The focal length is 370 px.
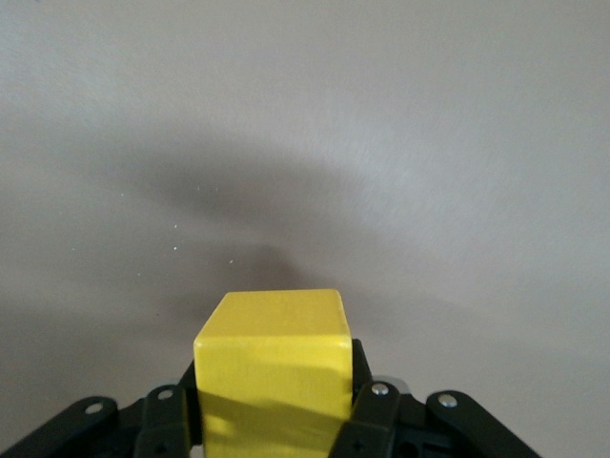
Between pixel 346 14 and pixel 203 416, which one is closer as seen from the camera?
pixel 203 416

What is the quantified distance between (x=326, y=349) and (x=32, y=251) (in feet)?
0.733

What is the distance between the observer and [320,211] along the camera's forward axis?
232mm

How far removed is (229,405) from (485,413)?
76 millimetres

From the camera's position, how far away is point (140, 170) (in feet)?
0.754

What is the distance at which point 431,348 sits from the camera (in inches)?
9.59

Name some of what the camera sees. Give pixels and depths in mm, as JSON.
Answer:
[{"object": "block", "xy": [272, 368], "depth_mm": 113}]

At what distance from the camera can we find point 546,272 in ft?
0.775

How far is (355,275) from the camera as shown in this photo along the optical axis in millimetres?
238

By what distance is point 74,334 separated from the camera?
244mm

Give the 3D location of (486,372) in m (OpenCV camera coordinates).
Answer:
(0.120, 0.095, 0.246)

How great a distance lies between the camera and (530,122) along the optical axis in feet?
0.734

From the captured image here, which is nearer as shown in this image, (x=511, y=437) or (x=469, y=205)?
(x=511, y=437)

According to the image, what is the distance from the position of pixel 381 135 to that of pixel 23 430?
1.026ft

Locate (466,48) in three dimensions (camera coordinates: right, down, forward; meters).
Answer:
(0.095, -0.109, 0.218)

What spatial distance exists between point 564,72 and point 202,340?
25.1 cm

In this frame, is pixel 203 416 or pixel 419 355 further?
pixel 419 355

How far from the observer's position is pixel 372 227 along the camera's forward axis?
0.233 meters
